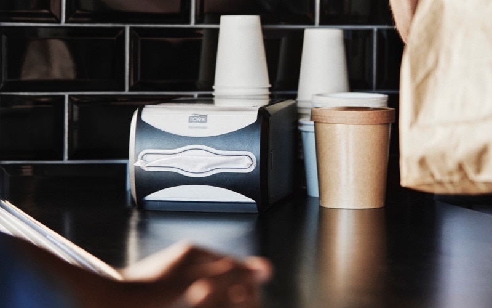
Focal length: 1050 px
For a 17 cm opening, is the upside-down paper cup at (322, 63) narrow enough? Yes
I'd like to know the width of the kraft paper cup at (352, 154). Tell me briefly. The physical width of the kraft paper cup at (352, 154) comes out to 10 cm.
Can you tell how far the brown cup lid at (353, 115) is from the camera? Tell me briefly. The brown cup lid at (353, 115) appears at a camera distance of 146 cm.
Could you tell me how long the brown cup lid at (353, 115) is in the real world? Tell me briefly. Along its longest axis, the brown cup lid at (353, 115) measures 12 cm.
